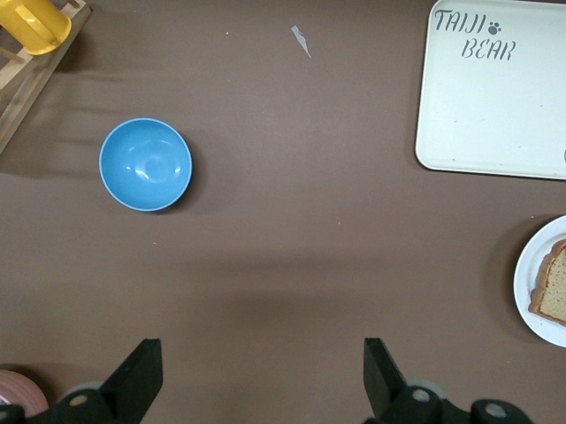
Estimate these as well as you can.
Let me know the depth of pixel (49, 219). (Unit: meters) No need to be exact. About 0.55 meters
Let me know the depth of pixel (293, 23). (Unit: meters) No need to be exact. About 0.53 meters
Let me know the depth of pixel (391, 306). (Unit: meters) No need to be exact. About 0.57 meters
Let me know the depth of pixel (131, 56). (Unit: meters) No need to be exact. About 0.53 meters
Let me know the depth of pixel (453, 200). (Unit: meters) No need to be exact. About 0.55 meters
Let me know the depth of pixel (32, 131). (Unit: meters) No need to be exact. About 0.54 meters
